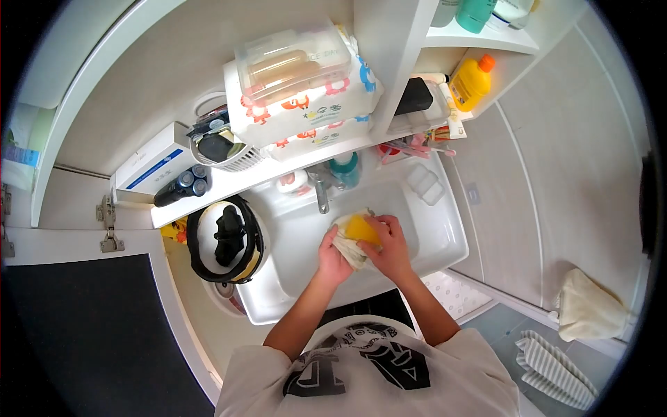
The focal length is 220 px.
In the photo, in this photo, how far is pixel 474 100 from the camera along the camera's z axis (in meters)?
0.283

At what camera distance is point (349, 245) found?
1.559ft

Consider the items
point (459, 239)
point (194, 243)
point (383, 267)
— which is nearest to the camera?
point (383, 267)

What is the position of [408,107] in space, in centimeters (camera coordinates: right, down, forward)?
(12.7, -15.3, 30.0)

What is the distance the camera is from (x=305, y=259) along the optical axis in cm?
73.9

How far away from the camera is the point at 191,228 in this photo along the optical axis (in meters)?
0.507

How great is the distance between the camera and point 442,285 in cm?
139.1

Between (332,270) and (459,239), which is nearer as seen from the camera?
(332,270)

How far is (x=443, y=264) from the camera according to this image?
0.649 m

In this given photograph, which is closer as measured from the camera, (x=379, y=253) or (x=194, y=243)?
(x=379, y=253)

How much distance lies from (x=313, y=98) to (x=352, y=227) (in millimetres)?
332

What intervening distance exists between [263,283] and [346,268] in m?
0.369

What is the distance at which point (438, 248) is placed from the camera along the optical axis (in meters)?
0.656

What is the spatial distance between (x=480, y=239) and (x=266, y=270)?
72.2 centimetres

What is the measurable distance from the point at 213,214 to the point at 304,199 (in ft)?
0.987

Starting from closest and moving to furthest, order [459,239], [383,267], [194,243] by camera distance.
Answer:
[383,267], [194,243], [459,239]

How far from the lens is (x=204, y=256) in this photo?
537 millimetres

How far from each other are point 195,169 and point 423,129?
40.5 centimetres

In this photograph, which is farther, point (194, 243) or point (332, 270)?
point (194, 243)

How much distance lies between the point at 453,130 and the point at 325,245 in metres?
0.356

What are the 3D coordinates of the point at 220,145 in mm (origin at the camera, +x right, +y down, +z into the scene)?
(-168, -91, 297)

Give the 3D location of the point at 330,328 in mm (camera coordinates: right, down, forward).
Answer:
(5, 349, 531)

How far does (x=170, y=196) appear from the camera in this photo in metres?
0.339
